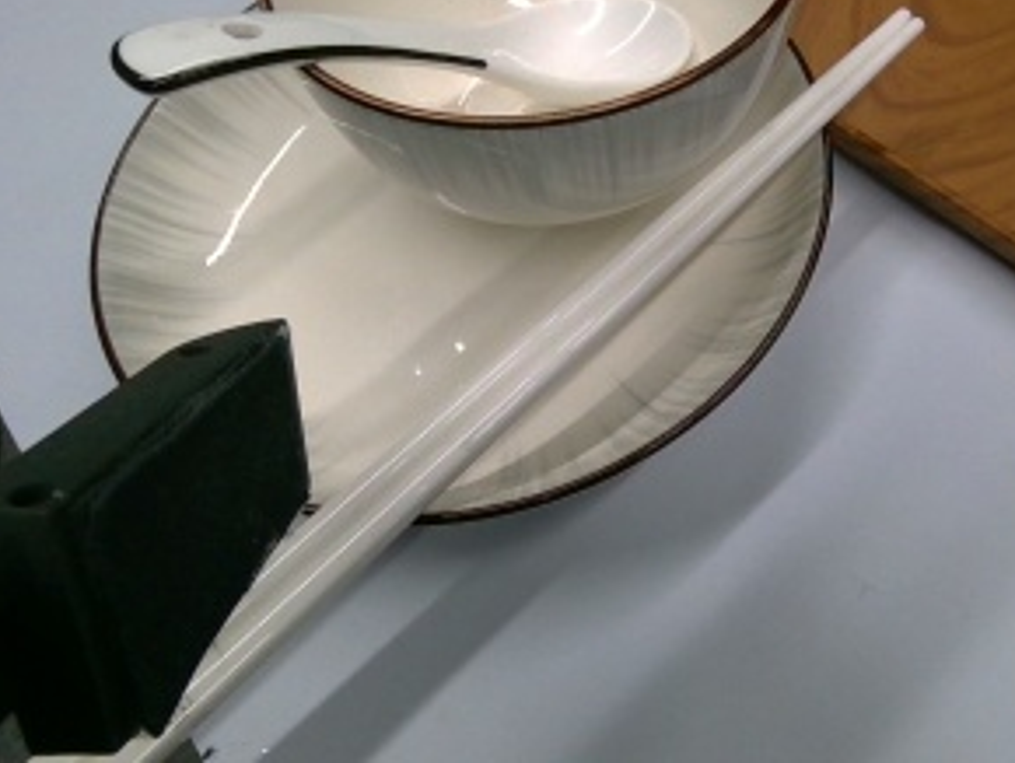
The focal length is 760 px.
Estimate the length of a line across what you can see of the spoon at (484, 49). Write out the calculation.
Actual span ≈ 12.9 cm
Edges: (113, 49), (691, 49)
Span in the image = 691 − 113 = 578 px
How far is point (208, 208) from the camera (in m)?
0.208
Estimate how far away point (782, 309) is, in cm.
15.8
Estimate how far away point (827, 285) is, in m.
0.195
